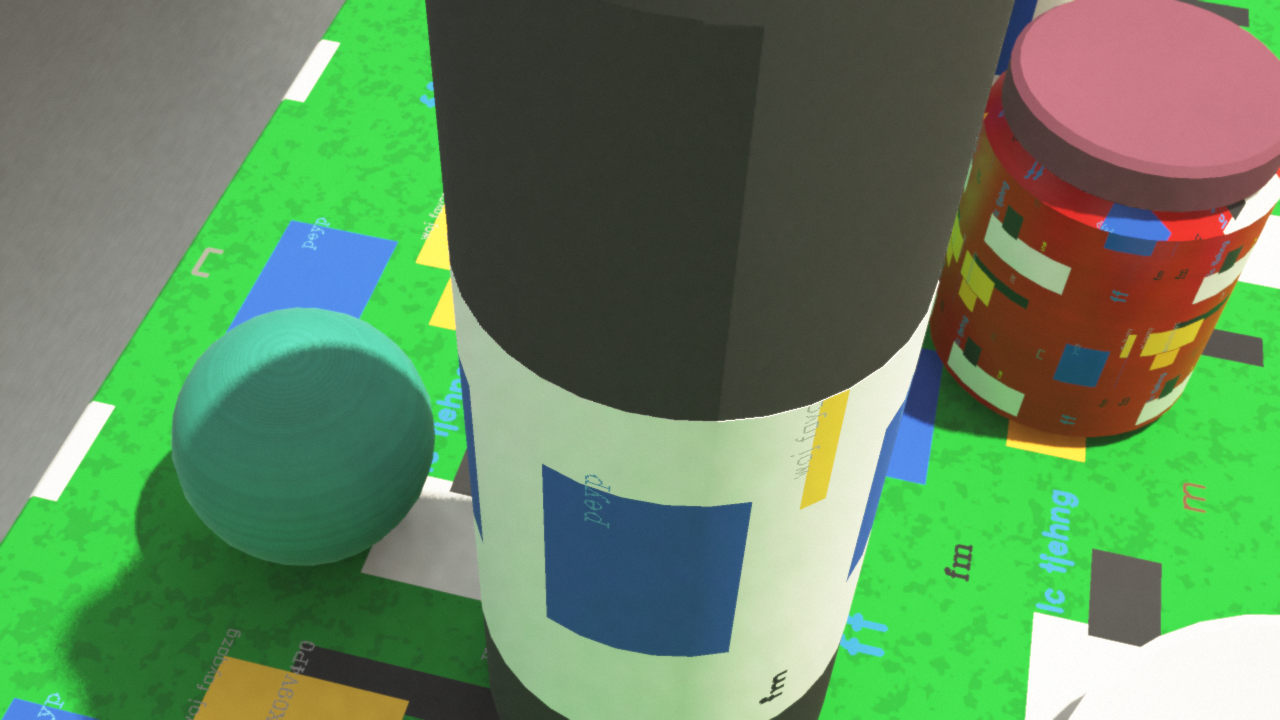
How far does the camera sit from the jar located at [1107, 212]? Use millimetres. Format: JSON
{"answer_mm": 365}
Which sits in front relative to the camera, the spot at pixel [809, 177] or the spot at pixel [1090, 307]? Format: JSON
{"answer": "spot at pixel [809, 177]"}
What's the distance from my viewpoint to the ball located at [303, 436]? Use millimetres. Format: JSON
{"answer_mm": 349}
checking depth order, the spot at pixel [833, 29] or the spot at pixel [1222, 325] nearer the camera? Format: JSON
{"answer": "spot at pixel [833, 29]"}
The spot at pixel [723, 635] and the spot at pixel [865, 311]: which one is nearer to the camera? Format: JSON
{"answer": "spot at pixel [865, 311]"}
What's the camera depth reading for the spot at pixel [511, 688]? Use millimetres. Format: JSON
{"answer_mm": 340}
